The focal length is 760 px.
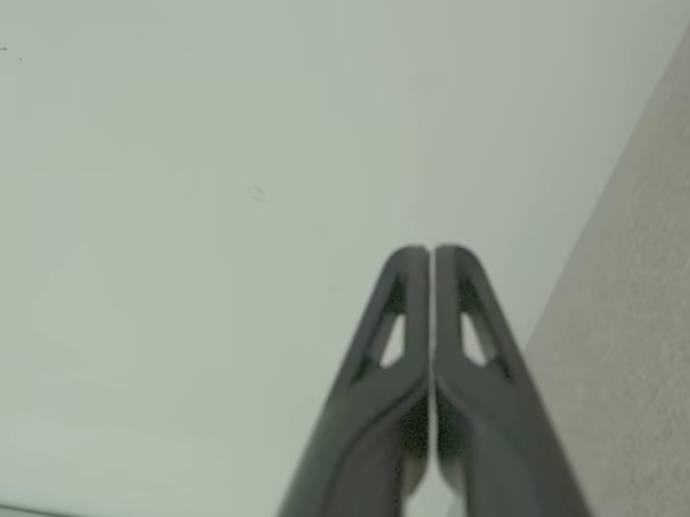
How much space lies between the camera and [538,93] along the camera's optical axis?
0.64m

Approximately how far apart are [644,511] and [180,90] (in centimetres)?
53.9

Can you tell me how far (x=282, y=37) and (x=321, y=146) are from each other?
0.11m

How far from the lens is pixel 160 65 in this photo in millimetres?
678

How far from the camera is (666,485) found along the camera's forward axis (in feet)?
0.96

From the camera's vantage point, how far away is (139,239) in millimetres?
808

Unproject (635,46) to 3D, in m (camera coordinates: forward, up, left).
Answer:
(0.600, 0.179, -0.242)

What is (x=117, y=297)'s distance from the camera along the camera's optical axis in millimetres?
864

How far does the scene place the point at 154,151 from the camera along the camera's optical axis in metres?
0.74

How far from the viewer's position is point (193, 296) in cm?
84.6

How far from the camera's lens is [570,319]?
452mm

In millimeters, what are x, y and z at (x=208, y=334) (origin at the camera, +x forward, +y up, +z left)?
(880, -84, 153)

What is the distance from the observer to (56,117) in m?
0.73

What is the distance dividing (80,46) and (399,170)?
0.30m

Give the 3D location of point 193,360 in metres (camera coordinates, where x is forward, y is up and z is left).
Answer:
(0.913, -0.117, 0.176)

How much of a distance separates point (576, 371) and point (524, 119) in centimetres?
30.6
